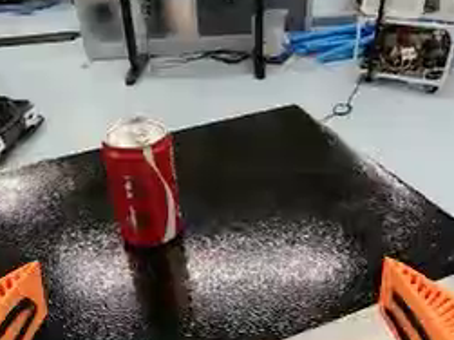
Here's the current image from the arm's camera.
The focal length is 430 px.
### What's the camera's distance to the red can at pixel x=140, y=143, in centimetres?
33.4 centimetres.

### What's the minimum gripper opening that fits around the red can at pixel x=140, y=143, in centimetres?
5.3 centimetres.

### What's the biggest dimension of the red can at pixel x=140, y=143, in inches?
4.4 inches.

